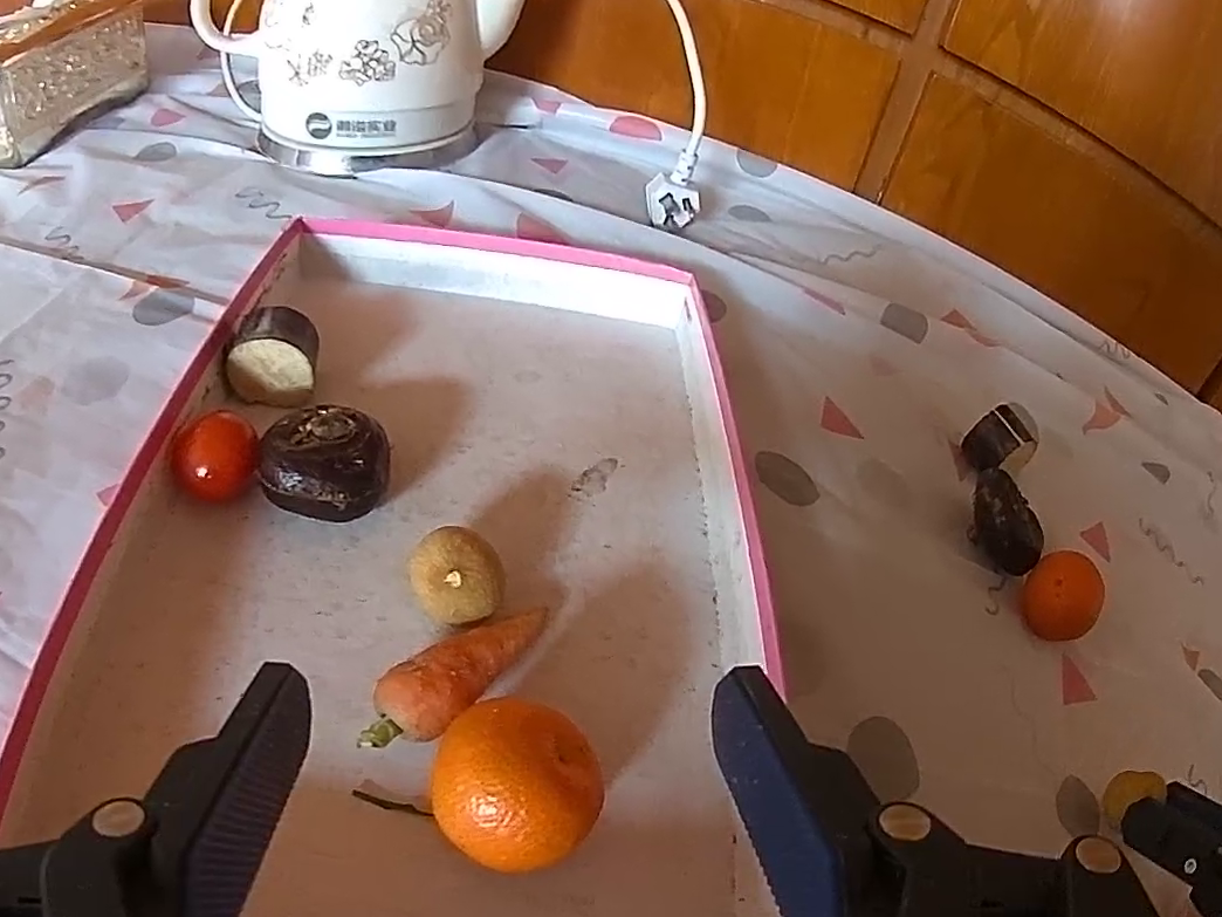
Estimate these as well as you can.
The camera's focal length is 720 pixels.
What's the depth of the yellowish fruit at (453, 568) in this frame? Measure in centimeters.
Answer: I'd estimate 19.4 centimeters.
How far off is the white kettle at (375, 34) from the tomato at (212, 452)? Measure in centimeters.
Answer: 28.5 centimeters
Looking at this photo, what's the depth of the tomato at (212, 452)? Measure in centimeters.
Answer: Roughly 20.8 centimeters from the viewpoint.
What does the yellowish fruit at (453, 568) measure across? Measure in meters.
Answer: The yellowish fruit at (453, 568): about 0.026 meters.
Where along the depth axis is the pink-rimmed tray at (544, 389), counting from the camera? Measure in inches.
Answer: Its depth is about 11.2 inches.
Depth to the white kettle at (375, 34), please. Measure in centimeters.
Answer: Around 34.9 centimeters.
